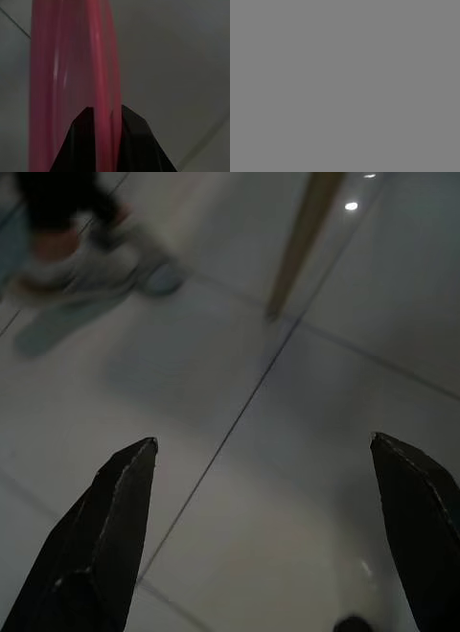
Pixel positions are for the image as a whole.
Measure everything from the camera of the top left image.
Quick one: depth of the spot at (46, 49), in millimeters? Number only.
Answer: 195
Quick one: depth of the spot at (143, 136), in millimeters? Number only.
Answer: 83
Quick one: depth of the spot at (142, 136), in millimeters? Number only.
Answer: 83
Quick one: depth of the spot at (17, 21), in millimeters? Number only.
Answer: 807
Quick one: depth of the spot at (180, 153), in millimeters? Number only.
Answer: 693
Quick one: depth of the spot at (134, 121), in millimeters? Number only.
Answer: 87
